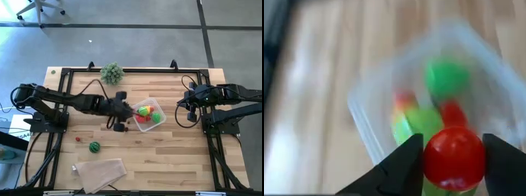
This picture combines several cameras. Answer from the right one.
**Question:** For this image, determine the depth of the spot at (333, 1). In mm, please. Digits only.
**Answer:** 552

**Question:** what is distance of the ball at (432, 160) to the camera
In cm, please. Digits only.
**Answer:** 9.3

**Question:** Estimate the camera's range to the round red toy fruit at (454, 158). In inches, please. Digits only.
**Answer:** 3.5

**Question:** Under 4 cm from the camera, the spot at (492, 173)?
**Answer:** no

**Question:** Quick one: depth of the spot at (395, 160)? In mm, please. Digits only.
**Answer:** 78

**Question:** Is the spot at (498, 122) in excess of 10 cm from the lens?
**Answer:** yes

